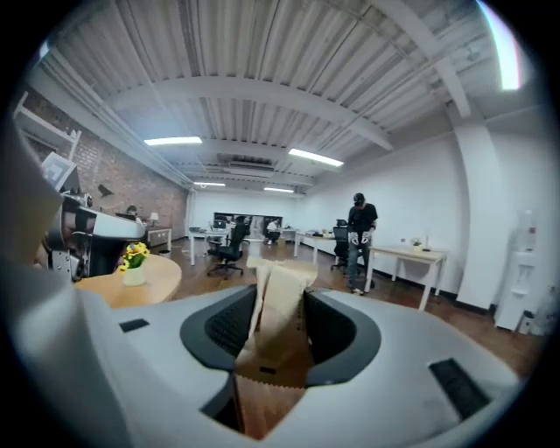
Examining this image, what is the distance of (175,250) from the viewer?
3.64 meters

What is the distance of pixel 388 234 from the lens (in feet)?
7.62

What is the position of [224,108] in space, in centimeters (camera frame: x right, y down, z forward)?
(-95.9, -210.3, 188.4)

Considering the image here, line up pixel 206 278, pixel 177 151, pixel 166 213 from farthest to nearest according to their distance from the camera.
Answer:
pixel 166 213, pixel 177 151, pixel 206 278

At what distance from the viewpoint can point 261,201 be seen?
604.5 centimetres

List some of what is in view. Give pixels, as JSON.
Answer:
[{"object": "bag", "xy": [278, 306]}]

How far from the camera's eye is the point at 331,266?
10.183 ft

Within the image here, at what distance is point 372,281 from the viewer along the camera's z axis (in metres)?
2.00

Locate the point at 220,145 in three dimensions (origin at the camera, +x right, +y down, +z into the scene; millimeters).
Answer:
(-1446, -1973, 2954)

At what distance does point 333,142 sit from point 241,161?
2.93 meters

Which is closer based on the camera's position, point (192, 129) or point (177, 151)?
point (192, 129)

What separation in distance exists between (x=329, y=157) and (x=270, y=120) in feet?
4.62

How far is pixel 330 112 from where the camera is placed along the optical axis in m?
1.62

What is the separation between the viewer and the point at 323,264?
11.173ft

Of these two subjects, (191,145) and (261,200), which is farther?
(261,200)

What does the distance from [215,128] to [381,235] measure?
4.39m

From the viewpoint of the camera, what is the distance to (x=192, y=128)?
7.714 feet

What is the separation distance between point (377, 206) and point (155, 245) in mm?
6664
